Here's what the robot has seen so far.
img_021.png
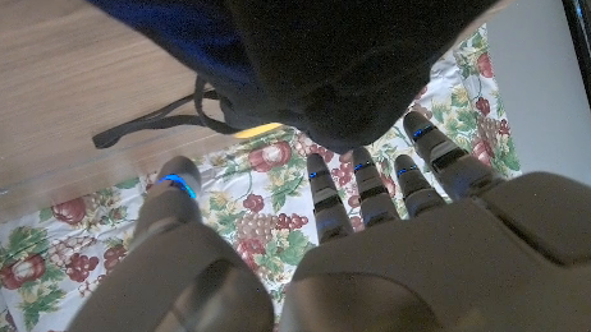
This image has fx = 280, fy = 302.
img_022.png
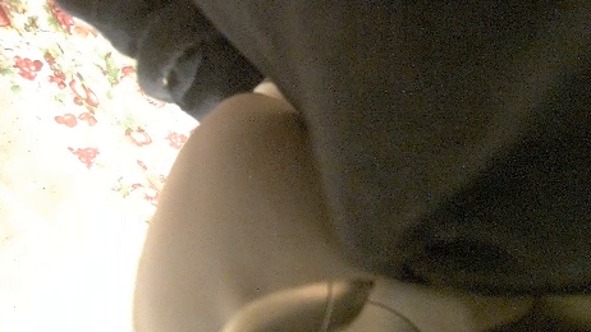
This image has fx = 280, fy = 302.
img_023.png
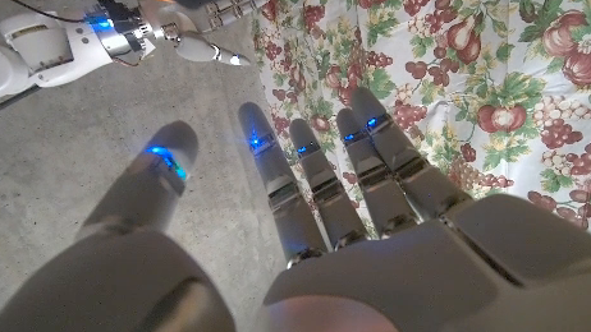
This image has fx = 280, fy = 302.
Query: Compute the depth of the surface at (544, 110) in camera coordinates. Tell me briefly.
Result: Close to 21.0 inches.
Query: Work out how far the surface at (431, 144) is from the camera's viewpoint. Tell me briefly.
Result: Around 30.2 inches.
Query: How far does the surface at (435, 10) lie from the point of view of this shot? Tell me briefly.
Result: 25.1 inches or so.
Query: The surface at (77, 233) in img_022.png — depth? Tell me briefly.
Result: Roughly 38.4 inches from the viewpoint.
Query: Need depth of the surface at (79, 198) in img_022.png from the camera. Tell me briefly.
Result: 38.8 inches or so.
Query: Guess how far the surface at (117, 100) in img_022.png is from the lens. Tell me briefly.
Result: Close to 33.2 inches.
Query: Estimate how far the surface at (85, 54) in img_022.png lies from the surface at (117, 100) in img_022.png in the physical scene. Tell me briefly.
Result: Around 4.7 inches, point to point.
